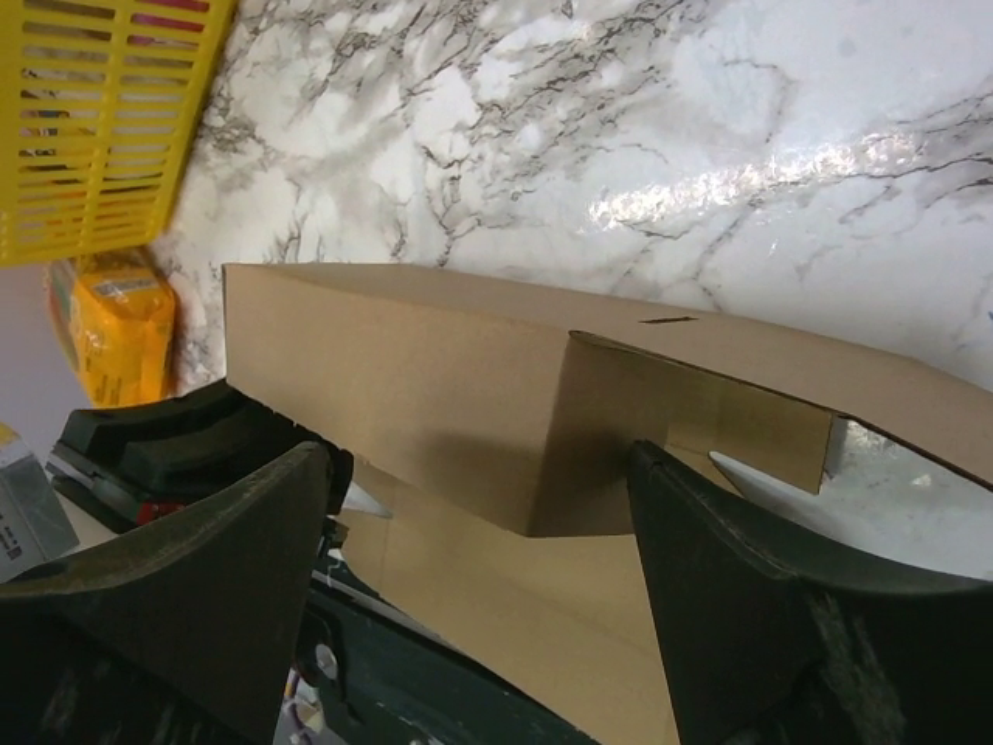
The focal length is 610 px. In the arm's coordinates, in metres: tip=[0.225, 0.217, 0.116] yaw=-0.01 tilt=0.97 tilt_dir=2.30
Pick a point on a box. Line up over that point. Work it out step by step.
Box: at (498, 396)
Spot straight below the gripper: (475, 456)
Error right in the picture ≈ 0.007 m
Error up in the picture ≈ 0.015 m
Picture right, in the arm's axes = (cos(yaw), sin(yaw)) = (cos(-0.01), sin(-0.01)) = (1.000, -0.010)
Picture up, in the arm's axes = (-sin(yaw), cos(yaw)) = (0.010, 1.000)
Move = error right × picture right + error up × picture up = 0.007 × (1.000, -0.010) + 0.015 × (0.010, 1.000) = (0.007, 0.015) m
Target = tip + move = (0.225, 0.217) + (0.007, 0.015) = (0.232, 0.232) m
Distance to move = √(0.007² + 0.015²) = 0.017 m
Lined up already (within 0.02 m)? 0.017 < 0.02, so yes
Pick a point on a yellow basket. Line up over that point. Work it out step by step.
Yellow basket: at (104, 78)
Spot straight below the gripper: (475, 456)
Error right in the picture ≈ -0.339 m
Error up in the picture ≈ 0.151 m
Picture right, in the arm's axes = (cos(yaw), sin(yaw)) = (cos(-0.01), sin(-0.01)) = (1.000, -0.010)
Picture up, in the arm's axes = (-sin(yaw), cos(yaw)) = (0.010, 1.000)
Move = error right × picture right + error up × picture up = -0.339 × (1.000, -0.010) + 0.151 × (0.010, 1.000) = (-0.337, 0.154) m
Target = tip + move = (0.225, 0.217) + (-0.337, 0.154) = (-0.112, 0.371) m
Distance to move = √((-0.337)² + 0.154²) = 0.371 m
Lined up already (within 0.02 m)? 0.371 ≥ 0.02, so no
